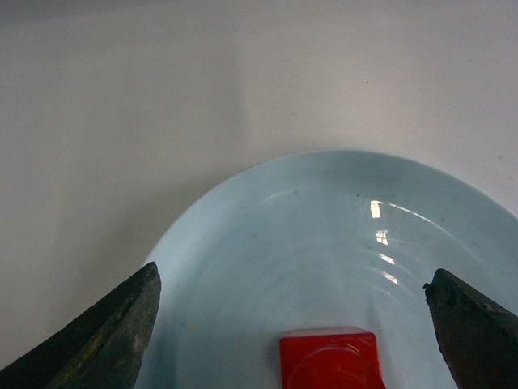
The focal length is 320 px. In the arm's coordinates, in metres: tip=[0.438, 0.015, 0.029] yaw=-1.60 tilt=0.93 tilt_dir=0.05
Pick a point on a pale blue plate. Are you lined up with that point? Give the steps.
Pale blue plate: at (324, 220)
Going straight down, the gripper lands at: (298, 292)
Error right in the picture ≈ 0.013 m
Error up in the picture ≈ 0.033 m
Picture right, in the arm's axes = (cos(yaw), sin(yaw)) = (cos(-1.60), sin(-1.60)) = (-0.029, -1.000)
Picture up, in the arm's axes = (-sin(yaw), cos(yaw)) = (1.000, -0.029)
Move = error right × picture right + error up × picture up = 0.013 × (-0.029, -1.000) + 0.033 × (1.000, -0.029) = (0.033, -0.014) m
Target = tip + move = (0.438, 0.015) + (0.033, -0.014) = (0.471, 0.001) m
Distance to move = √(0.033² + (-0.014)²) = 0.036 m
Lined up (within 0.02 m)? 0.036 ≥ 0.02, so no
